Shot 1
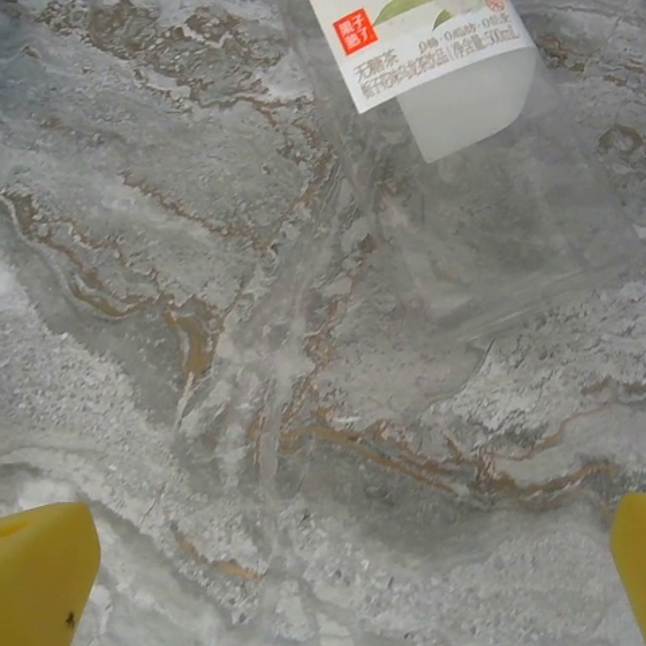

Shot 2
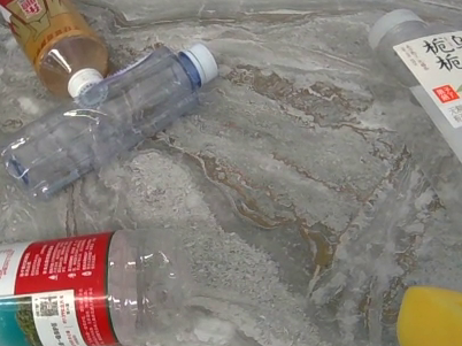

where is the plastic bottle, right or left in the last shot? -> left
